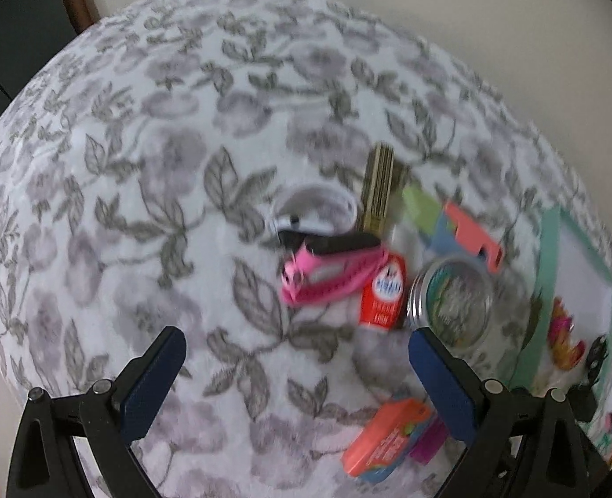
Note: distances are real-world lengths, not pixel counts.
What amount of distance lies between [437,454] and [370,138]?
28.0 centimetres

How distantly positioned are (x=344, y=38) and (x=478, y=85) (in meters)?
0.197

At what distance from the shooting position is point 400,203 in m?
0.207

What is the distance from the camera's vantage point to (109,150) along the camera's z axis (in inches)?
7.71

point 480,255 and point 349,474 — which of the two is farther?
point 480,255

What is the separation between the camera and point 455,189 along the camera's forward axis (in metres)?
0.218

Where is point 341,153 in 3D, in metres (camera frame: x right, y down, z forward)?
(0.030, -0.080, 0.214)

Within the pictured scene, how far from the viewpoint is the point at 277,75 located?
0.235m

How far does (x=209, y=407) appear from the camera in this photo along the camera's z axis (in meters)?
0.154

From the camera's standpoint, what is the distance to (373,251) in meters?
0.150

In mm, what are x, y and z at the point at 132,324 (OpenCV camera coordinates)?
(-126, 55, 162)

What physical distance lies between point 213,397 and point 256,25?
1.344 ft

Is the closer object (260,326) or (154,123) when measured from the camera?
(260,326)

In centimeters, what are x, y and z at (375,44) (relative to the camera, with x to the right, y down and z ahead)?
(9.3, -26.4, 26.8)

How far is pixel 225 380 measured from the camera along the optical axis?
0.527 ft

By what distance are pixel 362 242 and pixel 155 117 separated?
0.222 m

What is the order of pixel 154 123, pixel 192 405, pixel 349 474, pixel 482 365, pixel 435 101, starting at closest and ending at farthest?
pixel 349 474 → pixel 192 405 → pixel 482 365 → pixel 154 123 → pixel 435 101

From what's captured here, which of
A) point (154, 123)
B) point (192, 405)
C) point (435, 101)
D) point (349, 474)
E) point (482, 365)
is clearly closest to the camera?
point (349, 474)

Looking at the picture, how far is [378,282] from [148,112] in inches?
10.27

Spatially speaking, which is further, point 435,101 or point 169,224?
point 435,101

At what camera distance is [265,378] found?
16.4 cm

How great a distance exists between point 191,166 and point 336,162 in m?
0.118

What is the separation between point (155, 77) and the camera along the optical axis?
0.739ft
